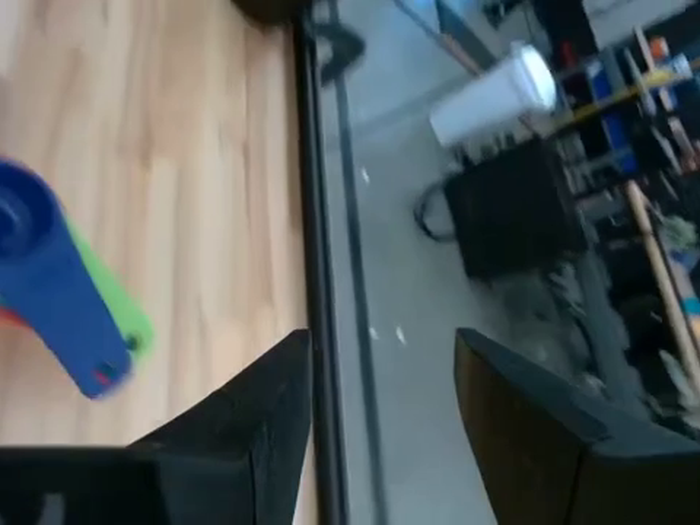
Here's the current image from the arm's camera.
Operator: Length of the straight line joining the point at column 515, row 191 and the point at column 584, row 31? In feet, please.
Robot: Around 9.8 ft
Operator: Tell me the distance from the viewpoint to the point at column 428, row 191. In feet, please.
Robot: Around 8.0 ft
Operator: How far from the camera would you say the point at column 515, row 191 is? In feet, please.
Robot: Around 7.3 ft
